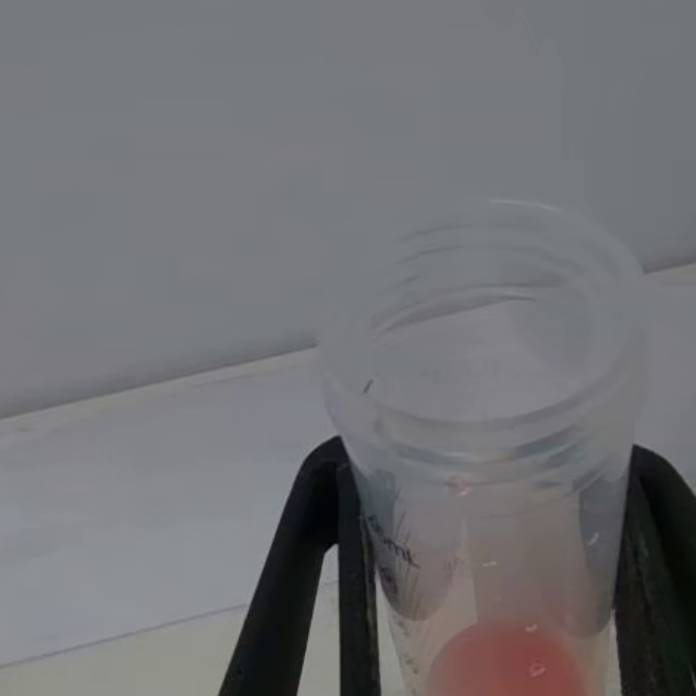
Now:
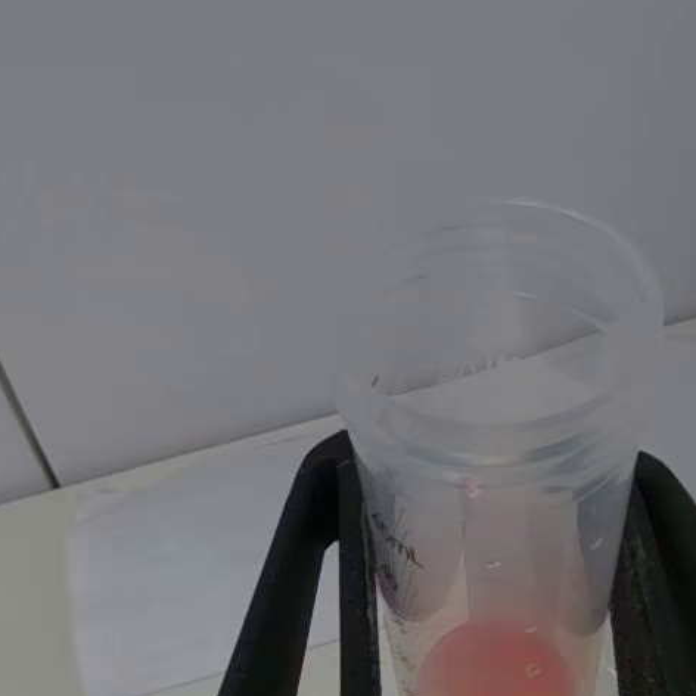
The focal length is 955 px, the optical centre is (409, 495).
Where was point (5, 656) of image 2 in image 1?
out of view
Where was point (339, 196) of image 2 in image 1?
[294, 92]
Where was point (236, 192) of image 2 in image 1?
[173, 78]
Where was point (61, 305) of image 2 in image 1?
out of view
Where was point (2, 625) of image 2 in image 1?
out of view
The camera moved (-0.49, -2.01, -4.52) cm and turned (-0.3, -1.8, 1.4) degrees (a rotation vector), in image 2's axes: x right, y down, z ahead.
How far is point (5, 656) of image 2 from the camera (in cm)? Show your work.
In image 1: out of view, so can't triangulate
Depth by eye ≈ 34.0 cm
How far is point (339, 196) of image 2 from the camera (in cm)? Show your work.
In image 1: (294, 92)
Lens distortion: small
Corrected for the turn = (294, 92) rotated by (0.3, 1.8, -1.4) degrees = (314, 90)
Shift in y = 90 - 196 = -106 px
Pixels from centre = 90 - 495 = -405 px
Depth = (focal length * move down - pixels from centre * move ahead) / shift = (955 * (-2.01) - (-405) * (-4.52)) / (-106) = (-1919.55 - 1830.6) / (-106) = -3750.15 / (-106) = 35.4 cm
